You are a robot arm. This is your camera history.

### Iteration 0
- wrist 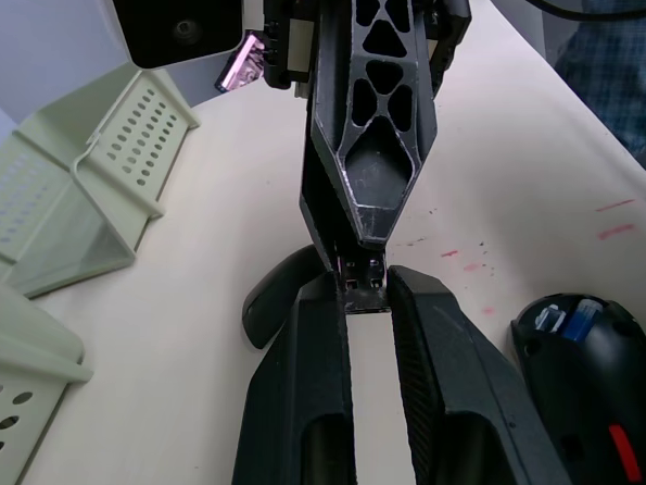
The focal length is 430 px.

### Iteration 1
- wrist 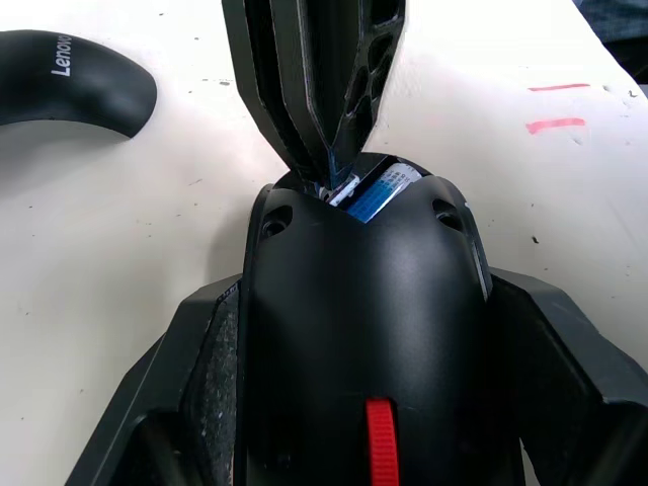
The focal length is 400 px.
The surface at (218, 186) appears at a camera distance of 0.136 metres.
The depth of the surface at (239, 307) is 0.086 metres.
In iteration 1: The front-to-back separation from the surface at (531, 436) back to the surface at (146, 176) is 0.070 metres.
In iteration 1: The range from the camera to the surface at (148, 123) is 0.158 metres.
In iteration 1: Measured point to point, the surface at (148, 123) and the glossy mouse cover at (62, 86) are 0.031 metres apart.
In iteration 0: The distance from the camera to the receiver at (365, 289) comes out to 0.096 metres.
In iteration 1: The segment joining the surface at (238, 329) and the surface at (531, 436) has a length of 0.059 metres.
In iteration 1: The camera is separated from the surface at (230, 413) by 0.073 metres.
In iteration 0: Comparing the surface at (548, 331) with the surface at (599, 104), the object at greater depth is the surface at (599, 104).
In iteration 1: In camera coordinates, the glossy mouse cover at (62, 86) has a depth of 0.144 metres.
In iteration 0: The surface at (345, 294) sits 0.095 metres from the camera.
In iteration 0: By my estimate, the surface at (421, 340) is 0.070 metres from the camera.
